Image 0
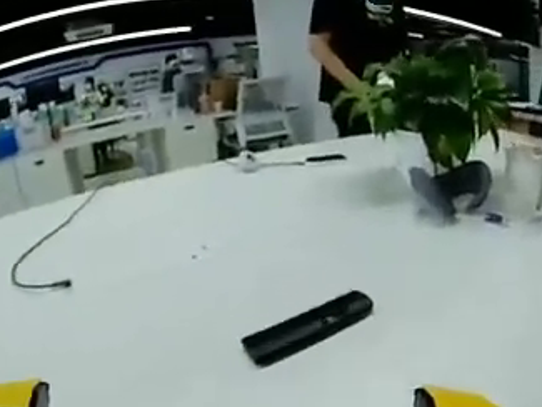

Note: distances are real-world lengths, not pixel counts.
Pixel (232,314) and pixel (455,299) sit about 26.8cm from each other.
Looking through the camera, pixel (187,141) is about 256.2cm away.
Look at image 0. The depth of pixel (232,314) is 39.3cm.
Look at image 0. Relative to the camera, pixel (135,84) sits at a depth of 478.1cm.
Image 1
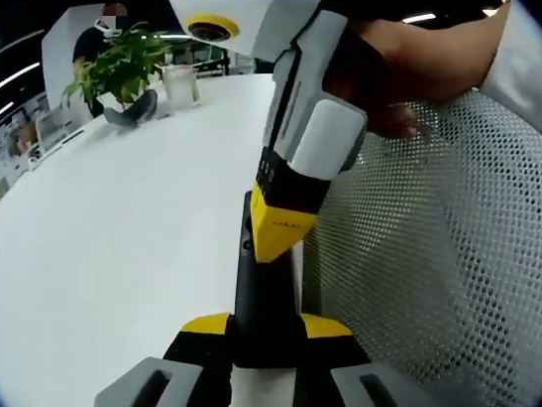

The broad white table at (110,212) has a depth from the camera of 20.6cm.
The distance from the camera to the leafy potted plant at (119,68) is 37.6cm.
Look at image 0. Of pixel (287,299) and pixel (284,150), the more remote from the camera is pixel (284,150).
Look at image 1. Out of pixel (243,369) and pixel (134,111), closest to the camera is pixel (243,369).
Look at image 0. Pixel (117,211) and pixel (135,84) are 469.9cm apart.
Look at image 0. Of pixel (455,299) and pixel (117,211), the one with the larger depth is pixel (117,211).
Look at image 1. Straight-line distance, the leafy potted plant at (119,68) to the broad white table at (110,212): 47.7cm.
